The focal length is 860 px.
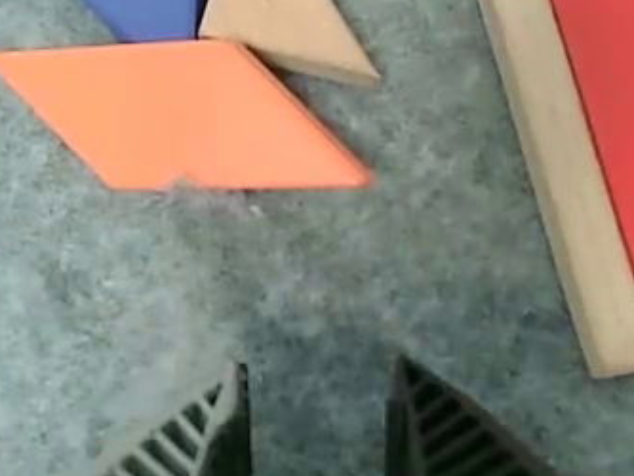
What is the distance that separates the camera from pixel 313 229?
0.489 ft

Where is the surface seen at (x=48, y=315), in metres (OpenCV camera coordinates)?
(-0.046, 0.013, 0.148)

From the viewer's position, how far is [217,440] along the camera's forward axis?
110 mm

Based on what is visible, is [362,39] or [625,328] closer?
[625,328]

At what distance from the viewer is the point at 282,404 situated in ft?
0.46

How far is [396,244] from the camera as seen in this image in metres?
0.15

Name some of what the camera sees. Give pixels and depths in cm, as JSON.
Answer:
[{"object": "tan triangle", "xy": [273, 10], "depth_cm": 15.4}]

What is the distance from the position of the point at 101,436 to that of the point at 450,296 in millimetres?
63

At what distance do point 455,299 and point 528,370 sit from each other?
17 mm

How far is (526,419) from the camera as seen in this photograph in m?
0.14

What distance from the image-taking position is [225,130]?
147mm

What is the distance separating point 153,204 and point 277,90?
0.03 metres

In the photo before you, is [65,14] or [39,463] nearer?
[39,463]

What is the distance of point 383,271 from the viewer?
0.15 metres

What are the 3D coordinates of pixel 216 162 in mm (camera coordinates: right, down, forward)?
(-17, -13, 149)

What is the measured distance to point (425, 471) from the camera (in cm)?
10.4

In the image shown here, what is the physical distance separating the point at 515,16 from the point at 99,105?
7.3 cm
